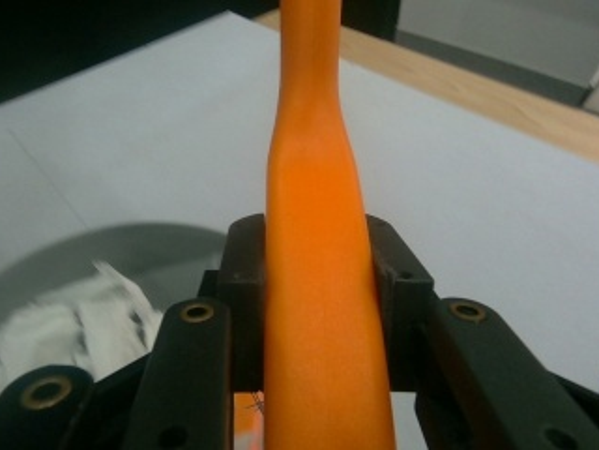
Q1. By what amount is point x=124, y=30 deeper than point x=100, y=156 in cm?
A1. About 13.2 cm.

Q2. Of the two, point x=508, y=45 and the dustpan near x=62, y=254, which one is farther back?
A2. Point x=508, y=45.

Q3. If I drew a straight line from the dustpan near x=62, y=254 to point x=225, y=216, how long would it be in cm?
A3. About 10.2 cm.

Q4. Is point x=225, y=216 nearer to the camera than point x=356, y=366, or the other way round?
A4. Point x=356, y=366.

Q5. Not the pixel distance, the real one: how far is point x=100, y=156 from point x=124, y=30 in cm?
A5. About 21.6 cm.

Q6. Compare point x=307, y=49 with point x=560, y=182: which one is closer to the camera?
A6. Point x=307, y=49.

